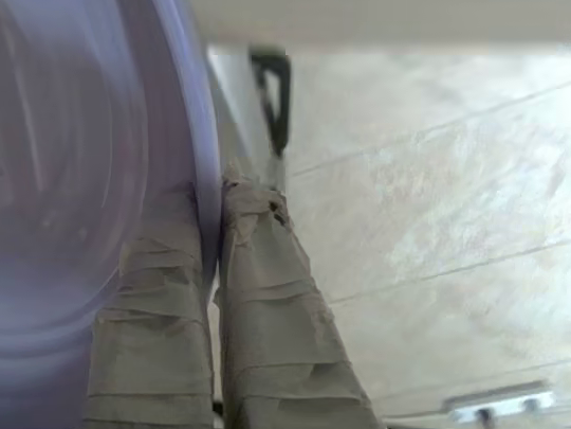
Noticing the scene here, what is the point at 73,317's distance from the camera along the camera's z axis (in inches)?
7.53

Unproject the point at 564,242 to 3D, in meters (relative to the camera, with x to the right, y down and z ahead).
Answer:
(0.489, 0.052, 1.338)

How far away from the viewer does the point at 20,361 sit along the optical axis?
0.645 feet

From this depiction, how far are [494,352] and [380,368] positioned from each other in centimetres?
23.5

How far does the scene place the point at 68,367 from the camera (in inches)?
7.48

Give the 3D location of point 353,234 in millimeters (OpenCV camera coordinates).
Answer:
(120, 40, 1331)

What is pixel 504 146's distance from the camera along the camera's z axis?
1215 mm

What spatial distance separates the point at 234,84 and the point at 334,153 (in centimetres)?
37.0

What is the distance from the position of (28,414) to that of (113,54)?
108 millimetres

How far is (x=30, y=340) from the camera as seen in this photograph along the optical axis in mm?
197

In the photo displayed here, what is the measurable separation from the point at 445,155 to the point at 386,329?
1.453 ft

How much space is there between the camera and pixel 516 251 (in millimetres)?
1352

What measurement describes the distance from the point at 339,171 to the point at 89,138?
107.9 cm

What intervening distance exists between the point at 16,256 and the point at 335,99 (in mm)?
996

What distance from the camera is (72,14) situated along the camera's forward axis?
0.153m

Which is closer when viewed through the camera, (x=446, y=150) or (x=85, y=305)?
(x=85, y=305)

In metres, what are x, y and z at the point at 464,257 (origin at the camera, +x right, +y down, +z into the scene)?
(0.326, 0.084, 1.366)

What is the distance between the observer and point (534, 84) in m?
1.150

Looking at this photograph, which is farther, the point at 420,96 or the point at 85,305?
the point at 420,96

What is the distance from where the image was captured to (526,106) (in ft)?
3.841
